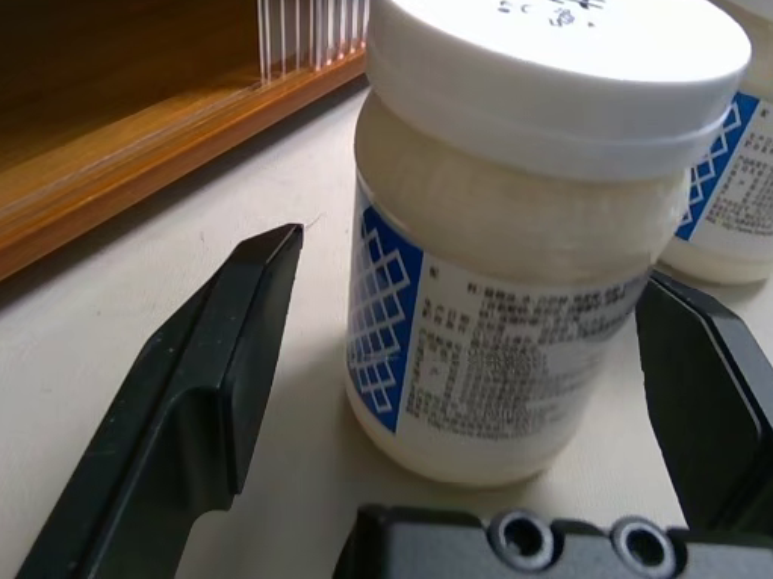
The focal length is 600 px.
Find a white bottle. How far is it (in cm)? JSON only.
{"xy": [552, 88], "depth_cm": 7.0}
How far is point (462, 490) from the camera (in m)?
0.123
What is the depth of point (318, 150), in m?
0.224
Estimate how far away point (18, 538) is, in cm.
11.0
